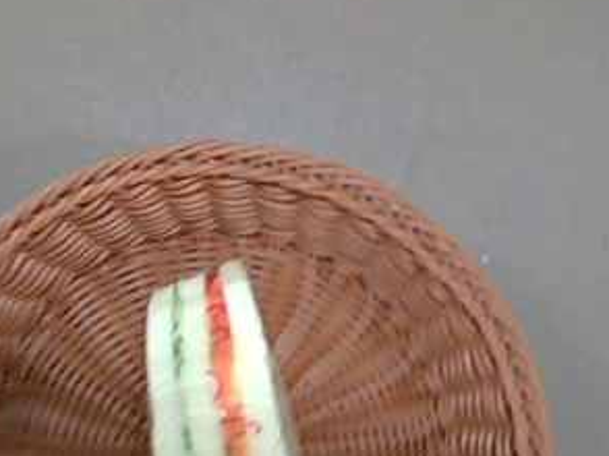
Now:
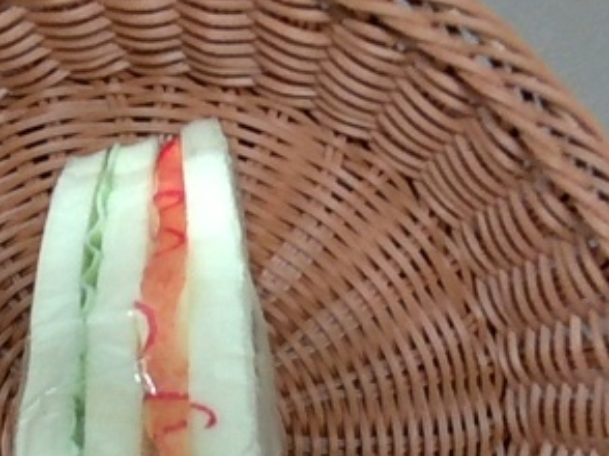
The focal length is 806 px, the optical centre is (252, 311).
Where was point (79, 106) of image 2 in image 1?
[152, 256]
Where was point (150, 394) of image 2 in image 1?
[223, 419]
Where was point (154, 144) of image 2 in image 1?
[203, 276]
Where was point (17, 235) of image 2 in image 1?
[123, 338]
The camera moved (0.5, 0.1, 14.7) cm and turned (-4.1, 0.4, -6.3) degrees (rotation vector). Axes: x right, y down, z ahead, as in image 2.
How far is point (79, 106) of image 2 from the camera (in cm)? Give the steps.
In image 1: (152, 256)
Lens distortion: small
With the camera's turn undone = (152, 256) rotated by (4.1, -0.4, 6.3) degrees = (155, 187)
Parallax in y = 187 - 106 = 81 px
Pixels from centre = 187 - 311 = -124 px
Depth = (focal length * move down - pixels from centre * move ahead) / parallax = (806 * 0.1 - (-124) * 14.7) / 81 = (80.6 - (-1822.8)) / 81 = 1903.4 / 81 = 23.5 cm
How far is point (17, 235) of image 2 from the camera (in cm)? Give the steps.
In image 1: (123, 338)
Lens distortion: small
With the camera's turn undone = (123, 338) rotated by (4.1, -0.4, 6.3) degrees = (118, 266)
Parallax in x = 118 - 17 = 101 px
Pixels from centre = 118 - 252 = -134 px
Depth = (focal length * move right - pixels from centre * move ahead) / parallax = (806 * 0.5 - (-134) * 14.7) / 101 = (403 - (-1969.8)) / 101 = 2372.8 / 101 = 23.5 cm
